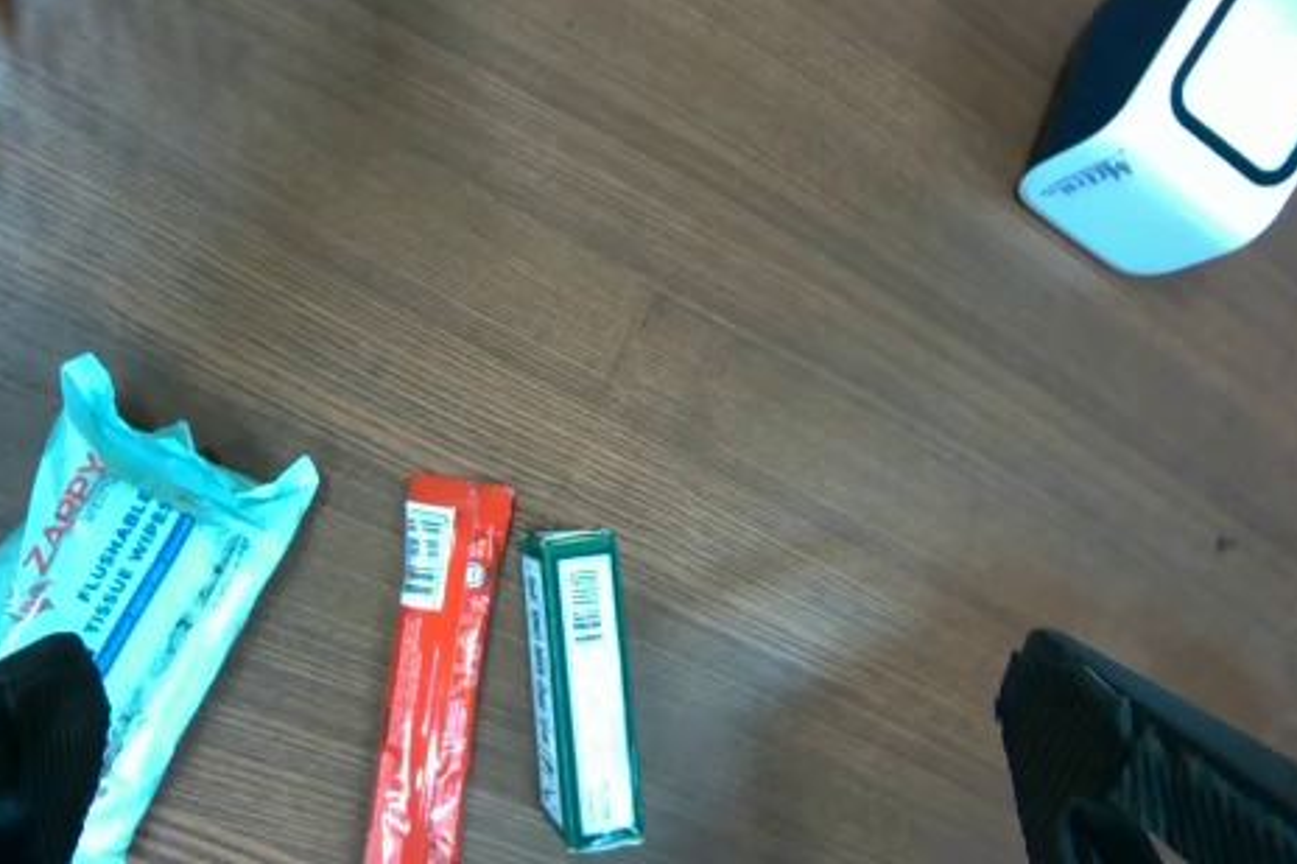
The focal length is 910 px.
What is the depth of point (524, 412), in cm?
31.6
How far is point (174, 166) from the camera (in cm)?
28.5
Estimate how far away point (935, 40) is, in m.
0.396
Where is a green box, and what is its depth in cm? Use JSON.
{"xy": [591, 781], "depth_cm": 27.3}
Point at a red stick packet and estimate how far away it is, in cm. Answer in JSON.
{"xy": [459, 513], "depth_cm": 29.6}
